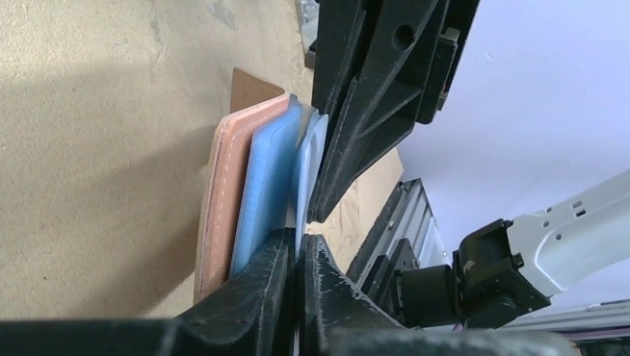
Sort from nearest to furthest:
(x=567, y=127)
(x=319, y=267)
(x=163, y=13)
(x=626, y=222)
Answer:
1. (x=319, y=267)
2. (x=163, y=13)
3. (x=626, y=222)
4. (x=567, y=127)

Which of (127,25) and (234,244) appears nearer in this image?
(234,244)

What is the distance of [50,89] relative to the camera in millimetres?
181

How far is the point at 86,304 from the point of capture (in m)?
0.171

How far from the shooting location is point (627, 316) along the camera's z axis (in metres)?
0.636

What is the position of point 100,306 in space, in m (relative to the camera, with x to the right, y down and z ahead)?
(-0.091, 0.054, 0.176)

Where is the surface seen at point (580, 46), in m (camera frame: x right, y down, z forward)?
(0.373, -0.185, 0.571)

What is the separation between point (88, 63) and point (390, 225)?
415 millimetres

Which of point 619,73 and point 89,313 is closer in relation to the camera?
point 89,313

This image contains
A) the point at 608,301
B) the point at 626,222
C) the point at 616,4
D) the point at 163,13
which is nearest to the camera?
the point at 163,13

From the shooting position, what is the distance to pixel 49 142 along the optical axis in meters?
0.175

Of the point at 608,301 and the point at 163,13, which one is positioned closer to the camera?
the point at 163,13

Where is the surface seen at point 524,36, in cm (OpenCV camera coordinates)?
(30.5, -20.6, 59.2)

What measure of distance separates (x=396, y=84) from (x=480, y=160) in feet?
1.753

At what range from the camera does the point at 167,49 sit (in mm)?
253

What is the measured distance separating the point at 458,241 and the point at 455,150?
169mm

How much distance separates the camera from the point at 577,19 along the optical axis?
0.562 m

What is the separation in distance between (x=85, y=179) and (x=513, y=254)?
359mm

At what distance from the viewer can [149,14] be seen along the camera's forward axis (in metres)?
0.247

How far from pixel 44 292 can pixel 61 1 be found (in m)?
0.135

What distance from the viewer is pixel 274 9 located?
1.311 ft

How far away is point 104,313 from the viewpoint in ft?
0.582

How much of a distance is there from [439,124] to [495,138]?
0.293 ft
